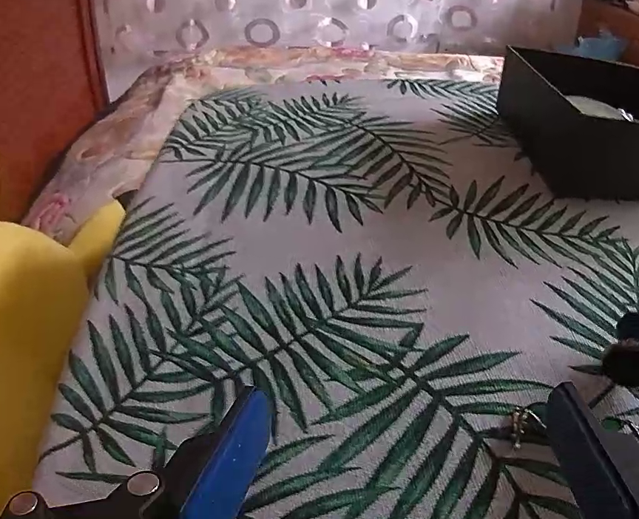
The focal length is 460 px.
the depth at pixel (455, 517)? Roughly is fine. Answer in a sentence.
I'd estimate 12 centimetres.
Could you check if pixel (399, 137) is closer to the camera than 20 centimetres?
No
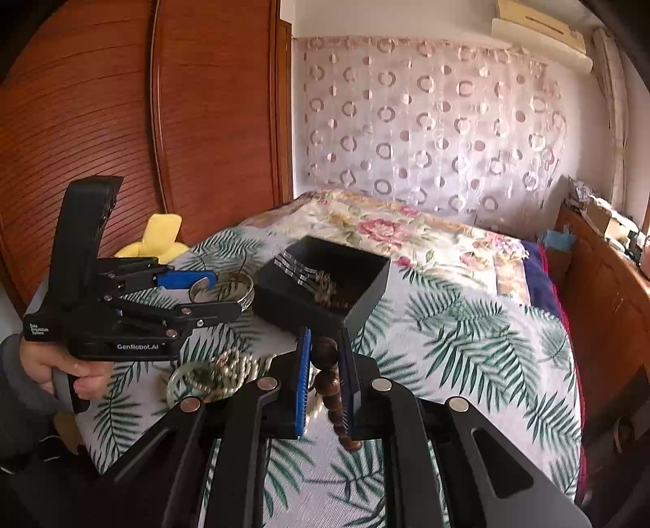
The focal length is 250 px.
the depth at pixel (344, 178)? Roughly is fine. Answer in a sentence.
I'd estimate 217 centimetres.
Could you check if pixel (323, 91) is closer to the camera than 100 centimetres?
No
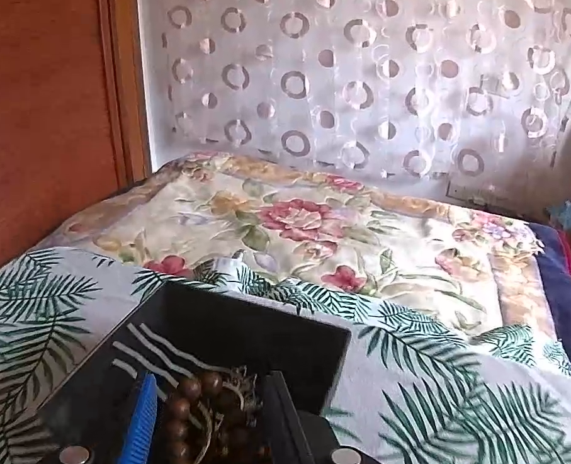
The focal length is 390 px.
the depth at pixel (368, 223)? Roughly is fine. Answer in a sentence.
I'd estimate 114 centimetres.
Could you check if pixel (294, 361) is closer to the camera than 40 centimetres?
Yes
